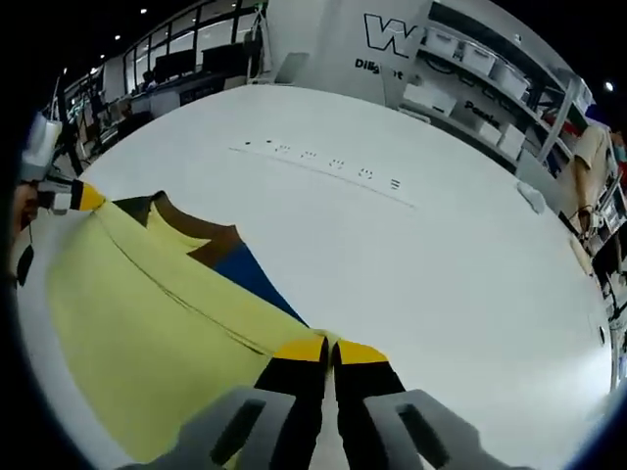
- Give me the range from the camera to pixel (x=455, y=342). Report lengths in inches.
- about 5.3 in
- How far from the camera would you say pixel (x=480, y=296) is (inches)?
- about 6.6 in
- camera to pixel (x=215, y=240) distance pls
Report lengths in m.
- about 0.159 m
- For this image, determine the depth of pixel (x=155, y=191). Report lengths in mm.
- about 192 mm
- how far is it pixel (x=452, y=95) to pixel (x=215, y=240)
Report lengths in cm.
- about 250.6 cm
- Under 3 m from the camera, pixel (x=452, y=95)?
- yes
